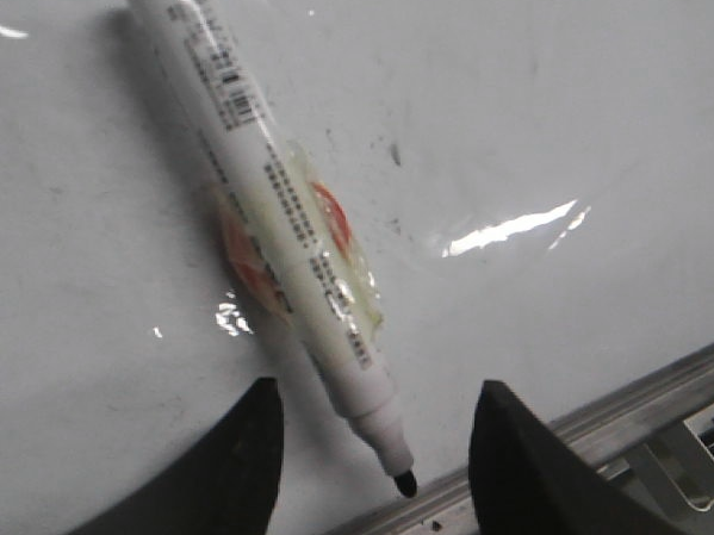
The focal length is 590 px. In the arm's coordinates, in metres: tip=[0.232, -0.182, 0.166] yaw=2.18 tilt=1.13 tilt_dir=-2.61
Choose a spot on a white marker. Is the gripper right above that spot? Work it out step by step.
White marker: pixel (292, 250)
Where the gripper would land: (339, 517)
Error right in the picture ≈ -0.022 m
Error up in the picture ≈ 0.028 m
Picture right, in the arm's axes = (cos(yaw), sin(yaw)) = (cos(2.18), sin(2.18)) = (-0.572, 0.820)
Picture up, in the arm's axes = (-sin(yaw), cos(yaw)) = (-0.820, -0.572)
Move = error right × picture right + error up × picture up = -0.022 × (-0.572, 0.820) + 0.028 × (-0.820, -0.572) = (-0.010, -0.034) m
Target = tip + move = (0.232, -0.182) + (-0.010, -0.034) = (0.222, -0.216) m
Distance to move = √((-0.010)² + (-0.034)²) = 0.035 m
Lined up (within 0.02 m)? 0.035 ≥ 0.02, so no
